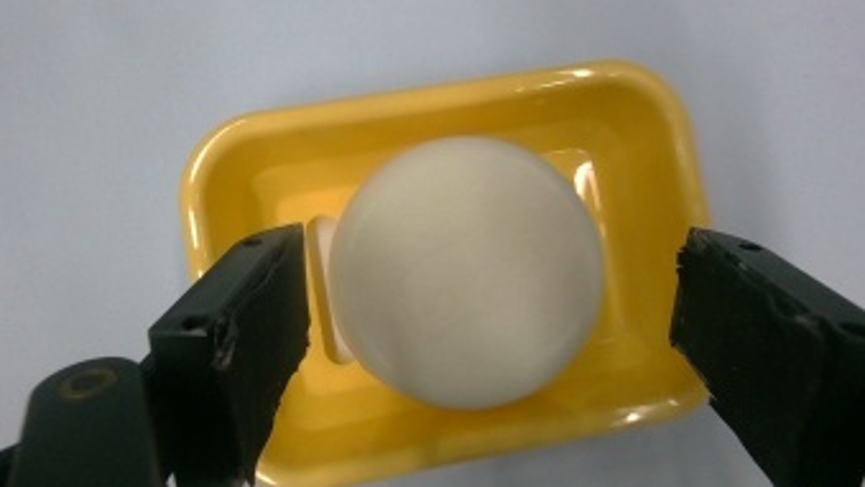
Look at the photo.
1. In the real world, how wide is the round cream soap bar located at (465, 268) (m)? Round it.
0.06 meters
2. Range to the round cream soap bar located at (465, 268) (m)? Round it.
0.12 meters
